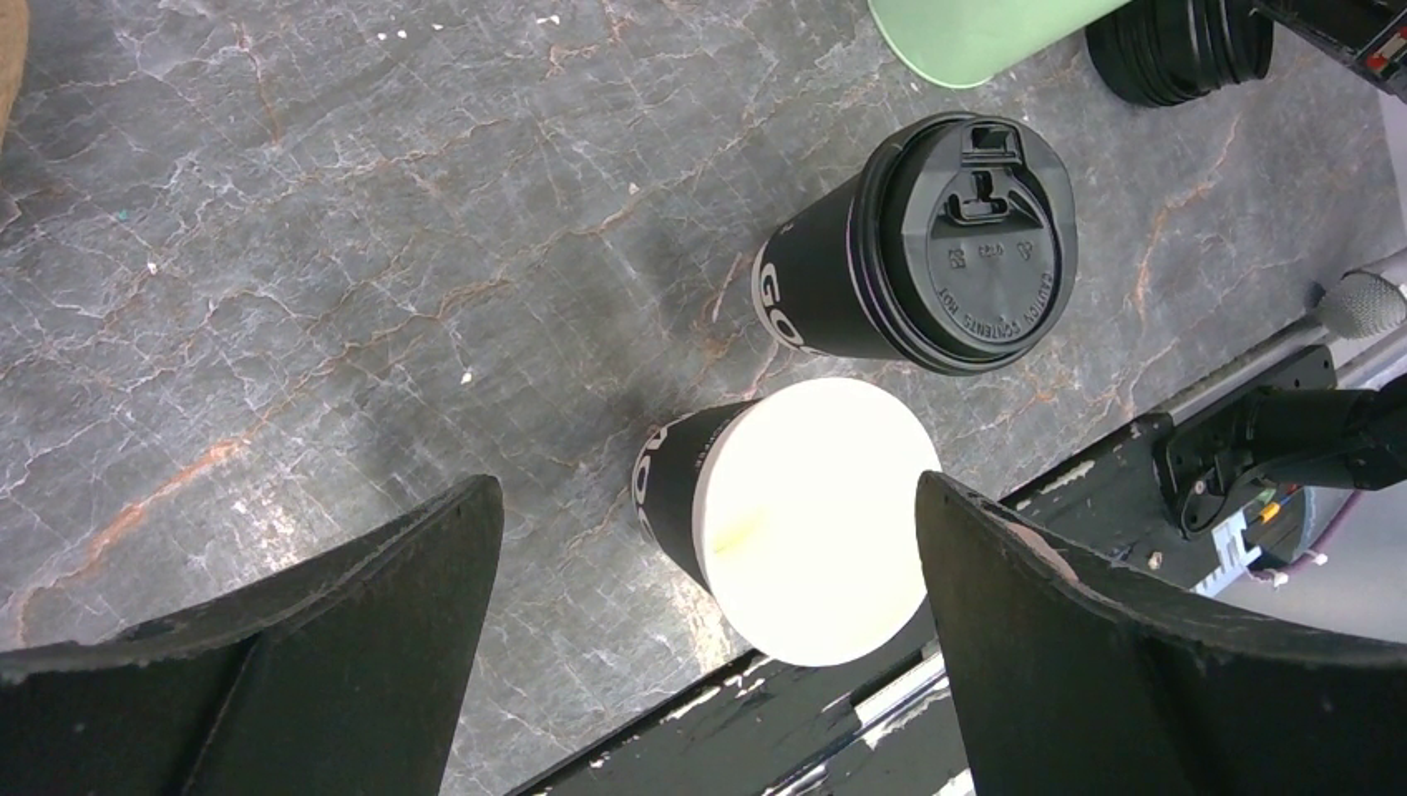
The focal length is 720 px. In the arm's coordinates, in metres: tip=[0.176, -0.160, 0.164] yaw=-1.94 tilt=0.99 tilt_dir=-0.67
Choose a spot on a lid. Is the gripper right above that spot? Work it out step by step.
Lid: at (979, 194)
Going straight down, the gripper lands at: (552, 460)
Error right in the image ≈ 0.120 m
Error up in the image ≈ 0.090 m
Image right, in the arm's axes = (cos(yaw), sin(yaw)) = (cos(-1.94), sin(-1.94)) = (-0.361, -0.933)
Image up, in the arm's axes = (-sin(yaw), cos(yaw)) = (0.933, -0.361)
Move = error right × image right + error up × image up = 0.120 × (-0.361, -0.933) + 0.090 × (0.933, -0.361) = (0.041, -0.144) m
Target = tip + move = (0.176, -0.160) + (0.041, -0.144) = (0.217, -0.304) m
Distance to move = √(0.041² + (-0.144)²) = 0.150 m
Lined up (within 0.02 m)? 0.150 ≥ 0.02, so no
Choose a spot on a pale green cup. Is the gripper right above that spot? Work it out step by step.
Pale green cup: at (959, 40)
Going straight down, the gripper lands at: (552, 460)
Error right in the image ≈ 0.186 m
Error up in the image ≈ 0.198 m
Image right, in the arm's axes = (cos(yaw), sin(yaw)) = (cos(-1.94), sin(-1.94)) = (-0.361, -0.933)
Image up, in the arm's axes = (-sin(yaw), cos(yaw)) = (0.933, -0.361)
Move = error right × image right + error up × image up = 0.186 × (-0.361, -0.933) + 0.198 × (0.933, -0.361) = (0.118, -0.245) m
Target = tip + move = (0.176, -0.160) + (0.118, -0.245) = (0.294, -0.405) m
Distance to move = √(0.118² + (-0.245)²) = 0.272 m
Lined up (within 0.02 m)? 0.272 ≥ 0.02, so no
